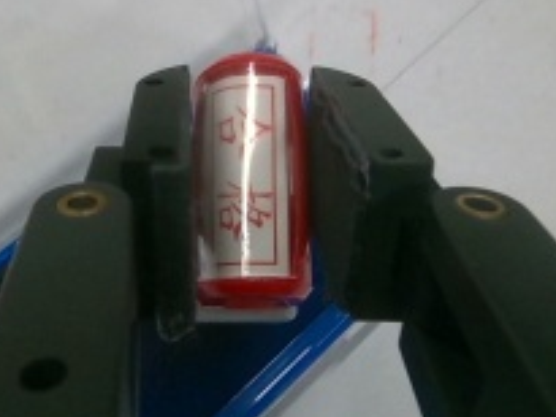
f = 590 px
**The spot at (413, 320) vs the spot at (535, 112), which is nearer the lens?**
The spot at (413, 320).

**How far apart are the spot at (440, 204) and the spot at (535, 112) in real space, point to point? (Unit: centimetres) Round it. Write numbers in words.**
Fifteen centimetres.

**Distance of the spot at (191, 98) from the lens? (Unit: centimetres) Round it. Write numbers in words.**
Eleven centimetres.

**depth from camera for the spot at (356, 28)
(Unit: centimetres) Round it. Write numbers in words.**
Twenty-two centimetres.

**Work out how far the spot at (489, 180) is from the camera's viewpoint. (Unit: centimetres) Round it. Write numbers in words.**
Twenty-one centimetres.

